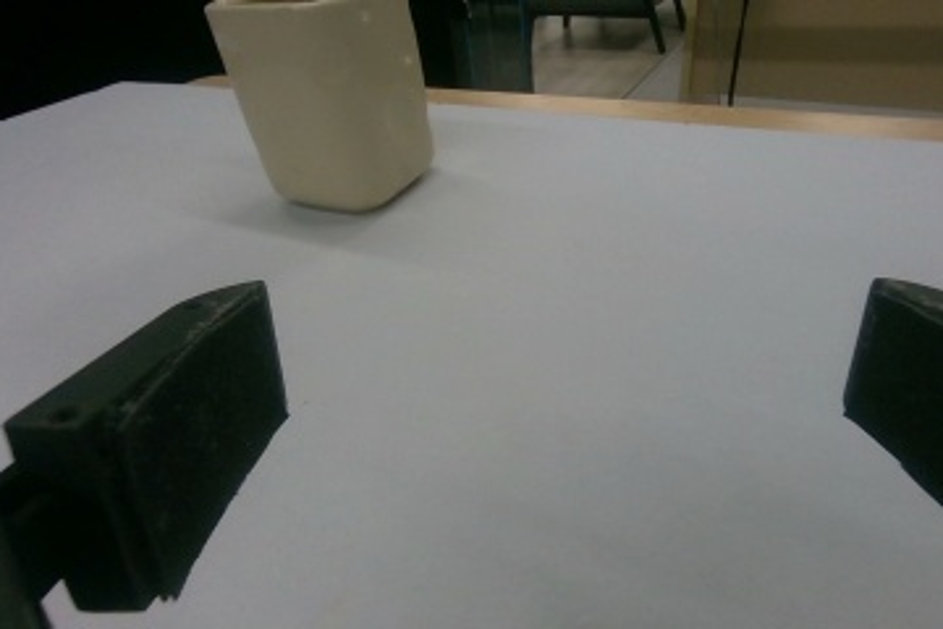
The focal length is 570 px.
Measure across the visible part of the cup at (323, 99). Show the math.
Actual span ≈ 9.6 cm
Endpoints: (244, 114), (422, 82)
Apparent span = √((422 - 244)² + (114 - 82)²) = 181 px
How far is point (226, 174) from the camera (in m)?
0.39
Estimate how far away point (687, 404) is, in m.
0.19
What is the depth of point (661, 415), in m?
0.19
